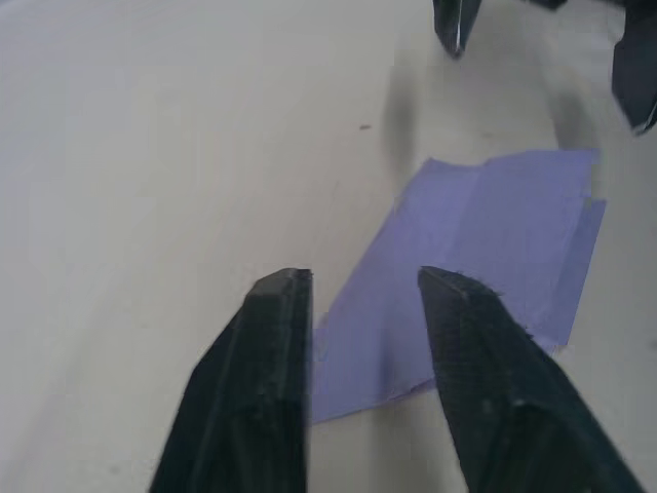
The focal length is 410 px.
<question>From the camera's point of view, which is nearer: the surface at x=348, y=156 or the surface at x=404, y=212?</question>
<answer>the surface at x=404, y=212</answer>
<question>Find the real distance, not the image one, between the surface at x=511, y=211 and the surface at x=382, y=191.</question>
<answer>about 5.2 cm</answer>
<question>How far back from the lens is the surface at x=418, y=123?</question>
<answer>about 19.5 cm</answer>
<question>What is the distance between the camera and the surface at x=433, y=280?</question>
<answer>about 8.8 cm</answer>
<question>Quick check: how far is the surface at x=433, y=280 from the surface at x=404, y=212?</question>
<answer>about 7.3 cm</answer>
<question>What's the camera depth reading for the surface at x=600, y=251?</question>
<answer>about 14.5 cm</answer>
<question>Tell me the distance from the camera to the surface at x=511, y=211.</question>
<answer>about 15.4 cm</answer>
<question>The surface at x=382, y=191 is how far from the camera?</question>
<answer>about 17.2 cm</answer>
